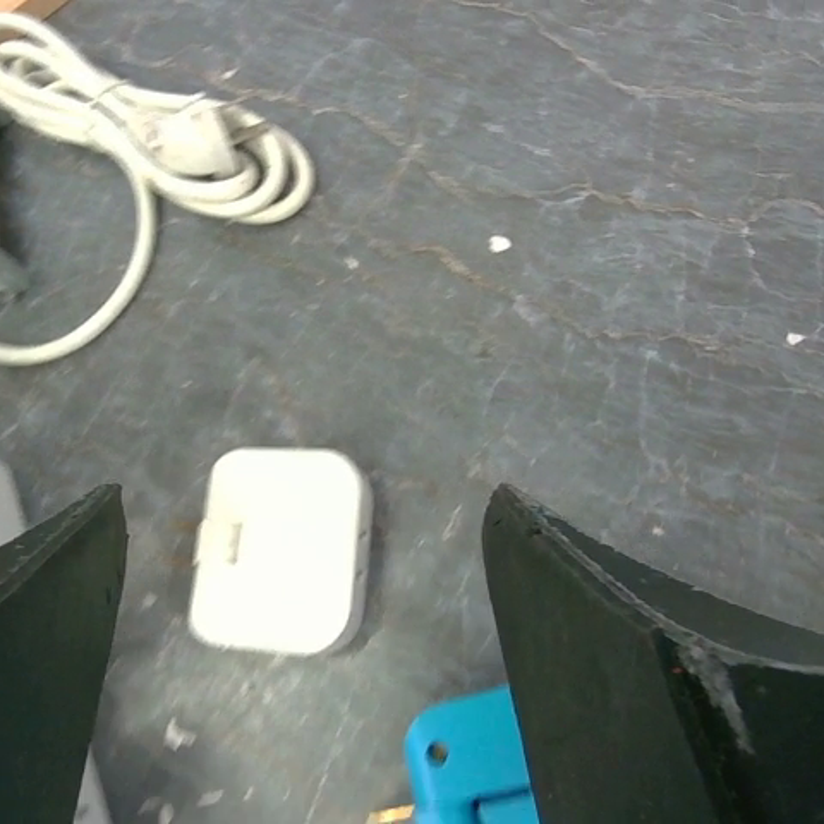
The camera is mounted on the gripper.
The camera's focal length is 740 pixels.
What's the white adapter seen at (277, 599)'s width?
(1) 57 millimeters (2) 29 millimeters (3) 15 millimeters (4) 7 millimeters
1
